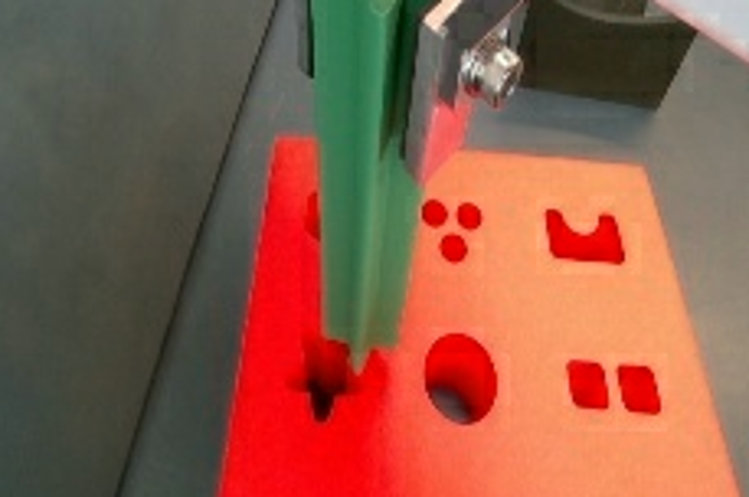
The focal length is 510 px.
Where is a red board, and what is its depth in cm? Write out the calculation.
Pixel: (583, 465)
Opposite edges: (240, 377), (704, 377)
Span in the image = 704 - 240 = 464 px
Actual span ~ 22.7 cm
Depth = focal length * actual span / span in the image = 510 * 22.7 / 464 = 25.0 cm
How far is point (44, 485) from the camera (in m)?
0.239
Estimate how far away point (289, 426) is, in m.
0.236
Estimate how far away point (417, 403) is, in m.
0.242
